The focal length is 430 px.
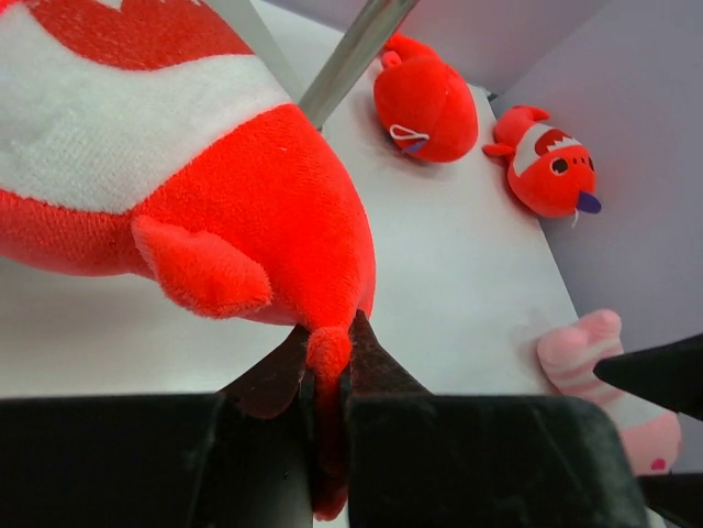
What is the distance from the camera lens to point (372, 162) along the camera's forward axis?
1.556ft

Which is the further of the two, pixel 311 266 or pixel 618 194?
pixel 618 194

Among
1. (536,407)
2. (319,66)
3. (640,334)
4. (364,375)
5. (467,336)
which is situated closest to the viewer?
(536,407)

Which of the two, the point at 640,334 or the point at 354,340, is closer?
the point at 354,340

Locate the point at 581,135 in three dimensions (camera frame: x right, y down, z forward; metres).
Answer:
(0.340, -0.201, 0.638)

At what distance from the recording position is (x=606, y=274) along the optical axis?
60.7 cm

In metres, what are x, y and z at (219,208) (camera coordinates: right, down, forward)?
(-0.036, -0.016, 0.114)

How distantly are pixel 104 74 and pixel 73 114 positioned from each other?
0.54 inches

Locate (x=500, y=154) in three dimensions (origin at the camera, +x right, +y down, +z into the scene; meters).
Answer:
(0.212, -0.168, 0.622)

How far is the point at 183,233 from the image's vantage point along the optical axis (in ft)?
0.354

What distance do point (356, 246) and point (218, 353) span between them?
0.204 metres

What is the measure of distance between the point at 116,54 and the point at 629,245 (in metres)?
0.647

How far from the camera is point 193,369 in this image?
281 millimetres

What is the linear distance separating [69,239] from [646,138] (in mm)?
678

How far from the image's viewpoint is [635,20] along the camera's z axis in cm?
58.3

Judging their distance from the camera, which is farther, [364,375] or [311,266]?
[311,266]

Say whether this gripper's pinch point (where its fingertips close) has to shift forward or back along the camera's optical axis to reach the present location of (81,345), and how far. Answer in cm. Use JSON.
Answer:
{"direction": "forward", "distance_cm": 10.1}

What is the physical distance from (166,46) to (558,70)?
71.2cm

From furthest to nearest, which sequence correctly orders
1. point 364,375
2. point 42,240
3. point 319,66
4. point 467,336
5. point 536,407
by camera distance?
point 319,66, point 467,336, point 42,240, point 364,375, point 536,407

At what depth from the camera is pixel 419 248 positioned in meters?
0.459

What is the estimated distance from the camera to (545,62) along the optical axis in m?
0.687

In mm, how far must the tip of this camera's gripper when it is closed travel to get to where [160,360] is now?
174

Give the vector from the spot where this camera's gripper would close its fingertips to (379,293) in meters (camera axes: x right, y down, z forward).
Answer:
(0.029, 0.005, 0.251)

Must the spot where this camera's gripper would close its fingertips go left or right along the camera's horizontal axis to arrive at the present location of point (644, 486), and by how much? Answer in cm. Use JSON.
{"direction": "right", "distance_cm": 14.0}

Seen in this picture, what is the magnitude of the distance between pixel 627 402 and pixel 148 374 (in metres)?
0.453

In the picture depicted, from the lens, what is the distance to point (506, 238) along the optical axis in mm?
569

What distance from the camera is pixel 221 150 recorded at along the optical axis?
0.384 feet
